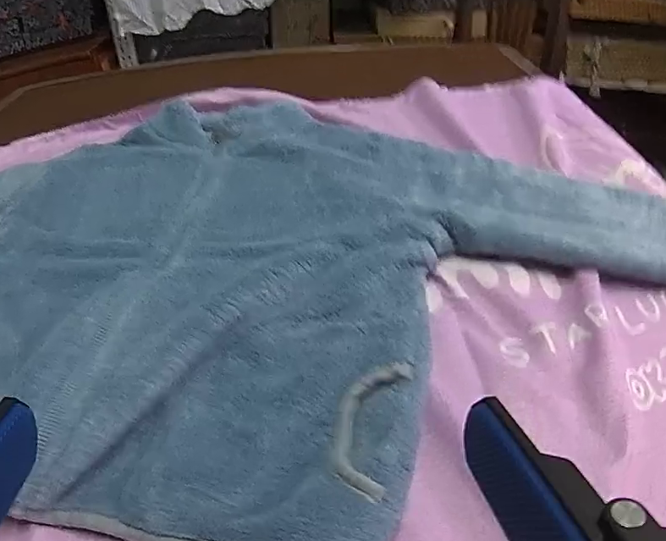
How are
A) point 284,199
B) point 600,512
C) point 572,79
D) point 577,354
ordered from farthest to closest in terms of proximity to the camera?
1. point 572,79
2. point 284,199
3. point 577,354
4. point 600,512

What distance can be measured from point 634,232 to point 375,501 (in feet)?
0.937

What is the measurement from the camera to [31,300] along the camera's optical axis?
30.8 centimetres

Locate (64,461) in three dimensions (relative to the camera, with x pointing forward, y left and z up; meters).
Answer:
(0.203, 0.119, -0.089)

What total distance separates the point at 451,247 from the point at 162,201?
8.90 inches

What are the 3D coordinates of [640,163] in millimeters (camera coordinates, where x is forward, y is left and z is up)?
(451, -314, 102)

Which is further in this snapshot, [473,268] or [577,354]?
[473,268]

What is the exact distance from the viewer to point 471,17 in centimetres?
112.5

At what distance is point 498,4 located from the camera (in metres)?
1.021

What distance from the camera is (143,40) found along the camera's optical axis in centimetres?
130.0

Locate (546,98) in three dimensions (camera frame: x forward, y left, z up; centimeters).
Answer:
(56.1, -26.1, 19.9)

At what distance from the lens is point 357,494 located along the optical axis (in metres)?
0.196

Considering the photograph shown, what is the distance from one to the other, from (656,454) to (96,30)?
162.4 centimetres

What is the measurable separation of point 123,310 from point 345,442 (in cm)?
15.5

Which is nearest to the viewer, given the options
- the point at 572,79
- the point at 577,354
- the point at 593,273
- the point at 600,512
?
the point at 600,512

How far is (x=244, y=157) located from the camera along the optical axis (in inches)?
17.70

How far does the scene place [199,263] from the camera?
0.331 metres

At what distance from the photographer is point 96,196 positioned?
0.405 metres

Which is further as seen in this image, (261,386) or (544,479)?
(261,386)

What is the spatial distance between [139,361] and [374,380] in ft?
0.395

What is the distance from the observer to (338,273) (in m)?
0.312

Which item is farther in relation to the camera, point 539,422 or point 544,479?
point 539,422

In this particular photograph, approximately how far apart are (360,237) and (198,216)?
127mm
